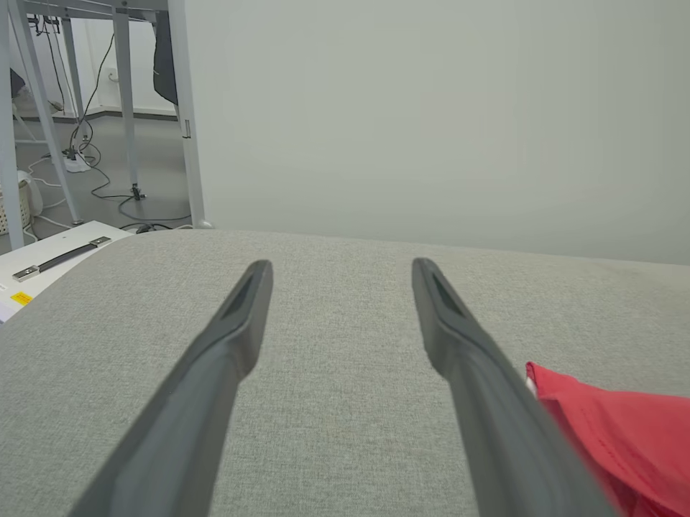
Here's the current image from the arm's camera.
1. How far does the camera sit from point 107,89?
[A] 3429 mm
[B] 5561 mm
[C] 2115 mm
C
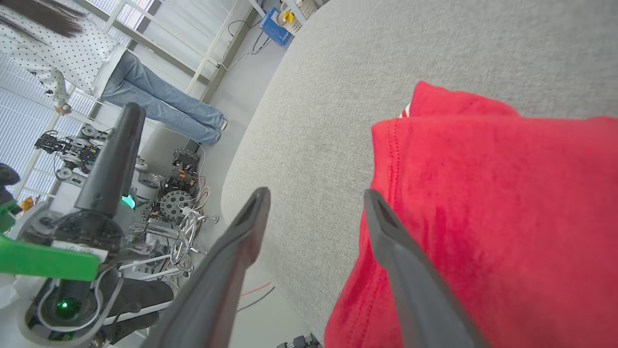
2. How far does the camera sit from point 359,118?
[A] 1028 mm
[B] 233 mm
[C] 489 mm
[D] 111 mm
B
